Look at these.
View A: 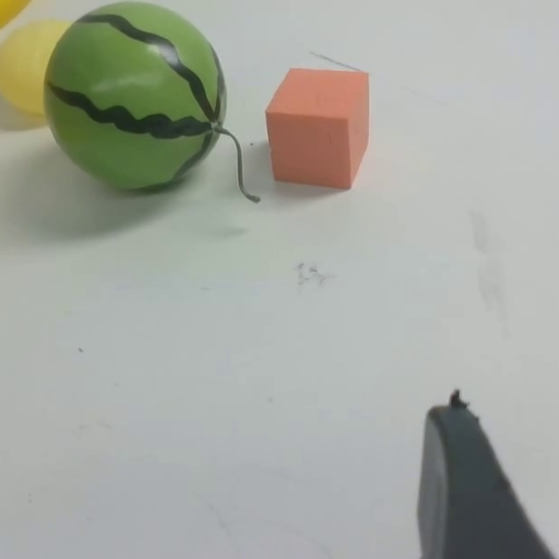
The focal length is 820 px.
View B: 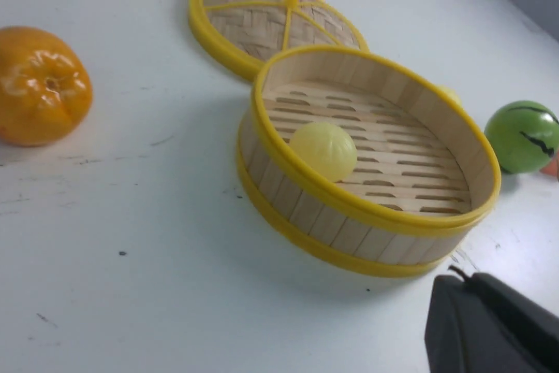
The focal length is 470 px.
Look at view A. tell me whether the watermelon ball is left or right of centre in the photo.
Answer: Left
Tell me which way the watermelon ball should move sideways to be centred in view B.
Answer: Left
